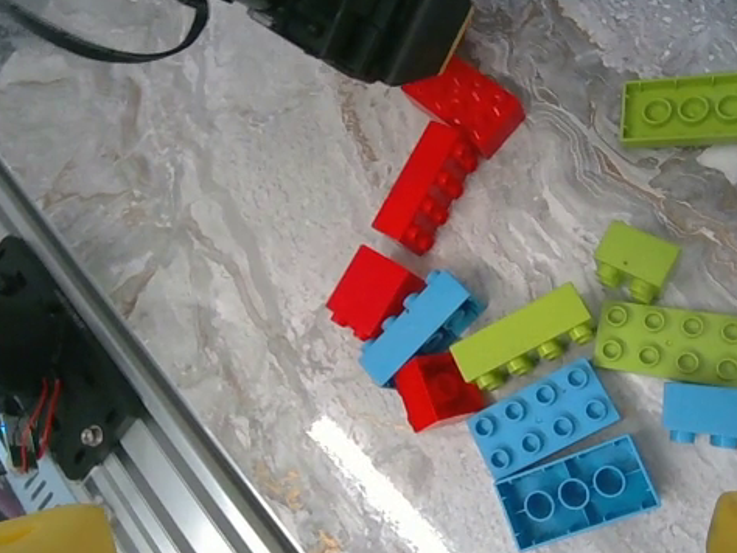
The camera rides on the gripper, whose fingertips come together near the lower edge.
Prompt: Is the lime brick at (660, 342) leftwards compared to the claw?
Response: No

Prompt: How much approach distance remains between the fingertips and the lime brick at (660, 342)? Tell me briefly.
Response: That'd be 16.6 centimetres.

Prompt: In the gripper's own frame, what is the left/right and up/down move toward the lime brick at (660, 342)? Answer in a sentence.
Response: It's 11.4 centimetres to the right and 6.2 centimetres down in the gripper's frame.

